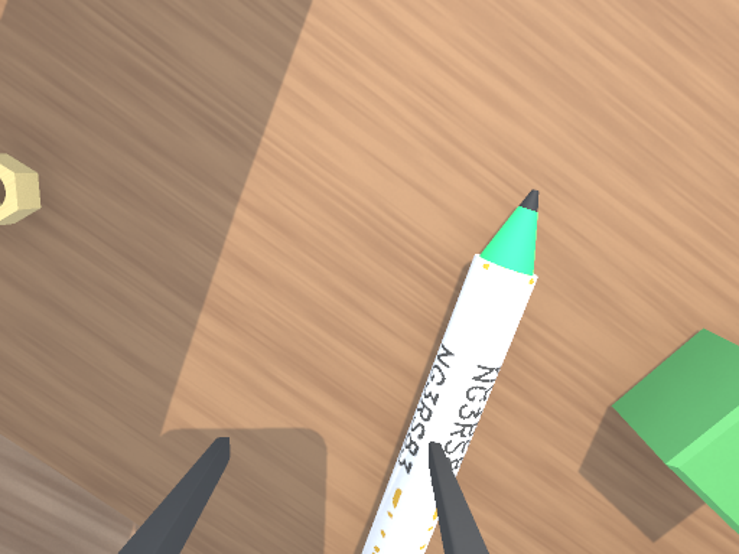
- depth of the spot at (547,284)
[A] 28.0 cm
[B] 60.4 cm
[C] 130.0 cm
[D] 13.0 cm
- [D]
- Please tell me whether the spot at (45,173) or the cube seen at (694,419) is farther from the camera.
[A] the spot at (45,173)
[B] the cube seen at (694,419)
- [A]
- How far does the camera sit from the marker seen at (459,381)?
[A] 23.5 cm
[B] 12.0 cm
[C] 6.2 cm
[D] 3.2 cm
- [B]
- Distance of the spot at (514,512) from the lens?
[A] 14.4 cm
[B] 26.0 cm
[C] 8.0 cm
[D] 46.8 cm
- [A]
- Estimate the distance between the camera and the spot at (533,149).
[A] 20.0 cm
[B] 12.4 cm
- [B]
- How far does the spot at (520,124) lie from the point of view of this shot?
[A] 12.3 cm
[B] 6.7 cm
[C] 3.6 cm
- [A]
- If you measured straight from the cube seen at (694,419) to the marker seen at (459,381) with a ruler, what would you get?
[A] 1.2 cm
[B] 5.1 cm
[C] 0.6 cm
[D] 2.4 cm
- [B]
- Camera distance of the spot at (534,111)?
[A] 19.5 cm
[B] 12.2 cm
[C] 31.1 cm
- [B]
